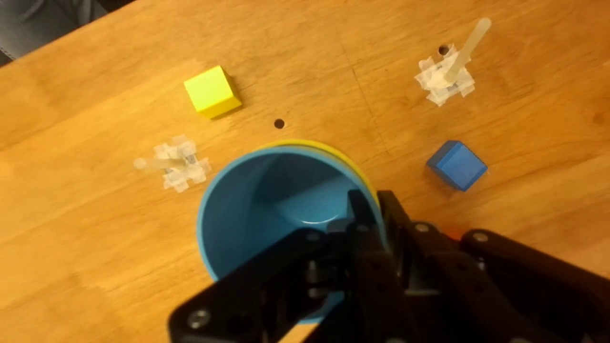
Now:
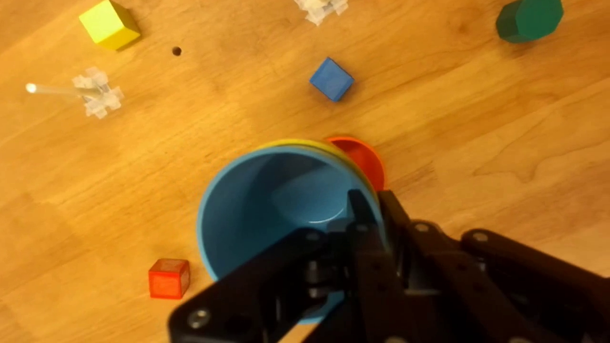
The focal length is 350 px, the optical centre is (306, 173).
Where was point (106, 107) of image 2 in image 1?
[188, 180]
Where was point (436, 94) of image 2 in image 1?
[566, 186]
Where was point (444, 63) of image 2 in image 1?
[577, 153]
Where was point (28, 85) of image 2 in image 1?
[136, 161]
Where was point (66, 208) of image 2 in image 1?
[119, 294]
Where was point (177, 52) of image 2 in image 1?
[279, 125]
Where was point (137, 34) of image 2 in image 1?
[239, 103]
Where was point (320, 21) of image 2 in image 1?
[443, 102]
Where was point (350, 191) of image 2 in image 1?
on the gripper
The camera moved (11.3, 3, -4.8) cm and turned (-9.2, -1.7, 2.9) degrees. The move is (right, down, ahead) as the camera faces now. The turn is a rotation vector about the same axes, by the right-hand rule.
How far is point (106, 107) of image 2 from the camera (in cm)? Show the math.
Match in image 1: (188, 180)
Lens distortion: small
With the camera's turn undone = (188, 180) rotated by (9.2, 1.7, -2.9) degrees = (198, 129)
Disparity in x = 198 - 106 = 92 px
Pixels from centre = 198 - 306 = -108 px
Depth = (focal length * move right - pixels from centre * move ahead) / disparity = (350 * 11.3 - (-108) * (-4.8)) / 92 = (3955 - 518.4) / 92 = 3436.6 / 92 = 37.4 cm
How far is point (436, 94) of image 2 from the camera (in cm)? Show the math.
Match in image 1: (566, 186)
Lens distortion: small
With the camera's turn undone = (566, 186) rotated by (9.2, 1.7, -2.9) degrees = (584, 115)
Disparity in x = 584 - 436 = 148 px
Pixels from centre = 584 - 306 = 278 px
Depth = (focal length * move right - pixels from centre * move ahead) / disparity = (350 * 11.3 - 278 * (-4.8)) / 148 = (3955 - (-1334.4)) / 148 = 5289.4 / 148 = 35.7 cm
